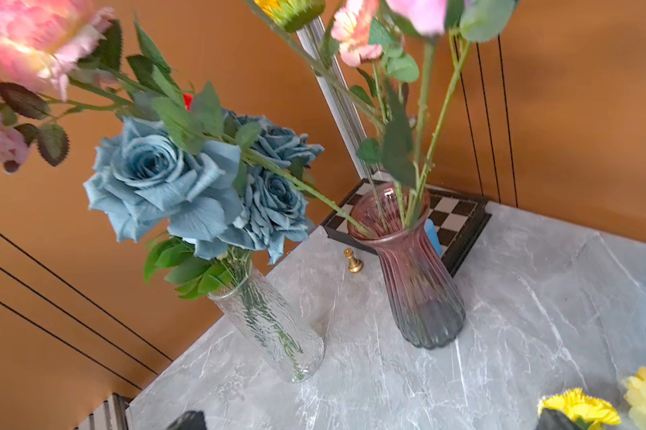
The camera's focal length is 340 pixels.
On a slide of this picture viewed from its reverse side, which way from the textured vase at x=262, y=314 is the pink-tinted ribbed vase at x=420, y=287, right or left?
left
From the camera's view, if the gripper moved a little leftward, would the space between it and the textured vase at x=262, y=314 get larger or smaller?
smaller
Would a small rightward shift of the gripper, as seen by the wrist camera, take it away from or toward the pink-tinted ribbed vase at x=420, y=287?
toward
